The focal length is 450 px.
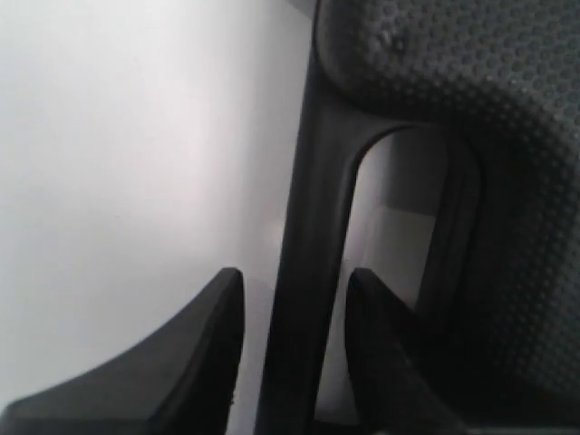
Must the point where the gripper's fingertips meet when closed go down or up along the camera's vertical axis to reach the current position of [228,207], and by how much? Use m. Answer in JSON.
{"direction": "up", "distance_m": 0.031}

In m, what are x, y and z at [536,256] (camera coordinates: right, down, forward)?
(0.041, 0.009, 0.075)

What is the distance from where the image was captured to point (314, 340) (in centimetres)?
10.0

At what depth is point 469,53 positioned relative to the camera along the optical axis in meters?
0.066

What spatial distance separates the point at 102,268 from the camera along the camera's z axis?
146mm

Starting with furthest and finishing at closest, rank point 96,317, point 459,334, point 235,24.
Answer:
point 96,317
point 235,24
point 459,334

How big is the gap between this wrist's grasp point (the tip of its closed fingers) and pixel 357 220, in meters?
0.038

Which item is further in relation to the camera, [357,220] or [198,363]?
[357,220]

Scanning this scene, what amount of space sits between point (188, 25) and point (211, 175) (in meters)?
0.043

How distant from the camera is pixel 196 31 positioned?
0.127 meters

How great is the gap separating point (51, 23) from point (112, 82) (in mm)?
23

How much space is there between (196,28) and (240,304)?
79 mm

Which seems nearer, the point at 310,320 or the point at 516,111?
the point at 516,111

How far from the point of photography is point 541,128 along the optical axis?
68 mm

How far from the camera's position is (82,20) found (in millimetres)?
129

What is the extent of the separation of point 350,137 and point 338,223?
0.058 ft

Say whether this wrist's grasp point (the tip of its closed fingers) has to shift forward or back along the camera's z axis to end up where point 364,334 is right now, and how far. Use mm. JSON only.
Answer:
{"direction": "back", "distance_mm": 31}

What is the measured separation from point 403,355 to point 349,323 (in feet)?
0.098

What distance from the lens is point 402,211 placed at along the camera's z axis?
13.7 cm

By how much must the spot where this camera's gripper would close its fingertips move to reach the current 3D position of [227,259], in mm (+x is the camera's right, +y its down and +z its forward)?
(-21, -14, 23)

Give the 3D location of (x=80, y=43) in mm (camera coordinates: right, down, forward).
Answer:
(-60, -45, 130)

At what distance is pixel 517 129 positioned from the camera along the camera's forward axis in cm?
7.0

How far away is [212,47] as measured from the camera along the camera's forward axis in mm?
128

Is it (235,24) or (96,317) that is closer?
(235,24)

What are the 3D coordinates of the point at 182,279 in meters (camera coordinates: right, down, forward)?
(-0.035, 0.026, 0.146)

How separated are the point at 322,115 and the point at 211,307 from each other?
0.045 meters

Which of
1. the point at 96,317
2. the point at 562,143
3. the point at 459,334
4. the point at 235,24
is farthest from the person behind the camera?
the point at 96,317
